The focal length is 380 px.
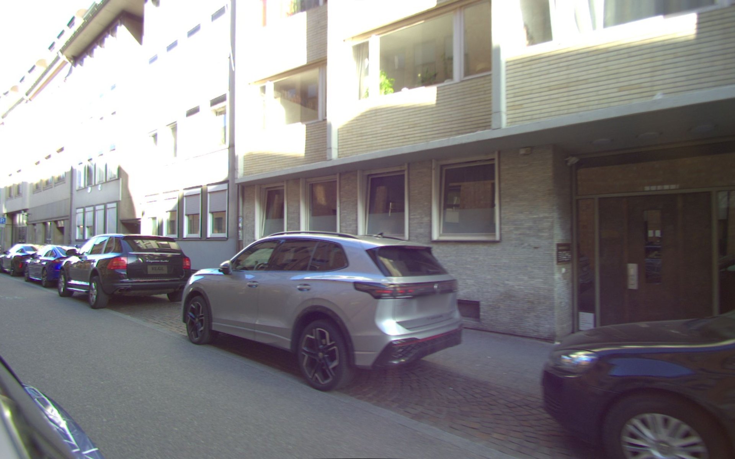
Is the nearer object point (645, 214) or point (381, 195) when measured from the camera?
point (645, 214)

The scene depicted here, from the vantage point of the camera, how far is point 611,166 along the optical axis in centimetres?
909

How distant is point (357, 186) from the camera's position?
8340 mm

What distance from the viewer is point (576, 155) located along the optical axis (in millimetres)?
6268

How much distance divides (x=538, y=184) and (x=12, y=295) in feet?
44.7

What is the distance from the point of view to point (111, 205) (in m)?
17.6

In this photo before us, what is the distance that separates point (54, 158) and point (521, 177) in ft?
95.4

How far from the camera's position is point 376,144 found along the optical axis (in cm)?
764

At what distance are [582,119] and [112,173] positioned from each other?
776 inches

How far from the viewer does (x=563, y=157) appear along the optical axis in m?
6.13

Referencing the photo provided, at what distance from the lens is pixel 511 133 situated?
5656 mm

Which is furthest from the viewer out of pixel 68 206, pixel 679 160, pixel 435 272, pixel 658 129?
pixel 68 206

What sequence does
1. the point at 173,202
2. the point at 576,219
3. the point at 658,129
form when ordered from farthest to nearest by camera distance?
the point at 173,202, the point at 576,219, the point at 658,129

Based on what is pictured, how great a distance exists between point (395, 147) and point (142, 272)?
20.4 feet

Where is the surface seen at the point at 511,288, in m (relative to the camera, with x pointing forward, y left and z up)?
(6.37, -2.49, -0.98)

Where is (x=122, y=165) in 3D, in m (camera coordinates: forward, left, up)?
(17.05, 10.68, 2.74)

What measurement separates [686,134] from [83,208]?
952 inches

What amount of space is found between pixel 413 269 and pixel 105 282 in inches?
289

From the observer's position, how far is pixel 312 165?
8428 mm

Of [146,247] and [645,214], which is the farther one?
[146,247]

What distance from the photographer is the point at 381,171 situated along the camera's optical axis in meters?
8.18

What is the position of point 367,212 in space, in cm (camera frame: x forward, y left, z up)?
(850, -13, 34)

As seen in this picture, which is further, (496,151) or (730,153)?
(730,153)
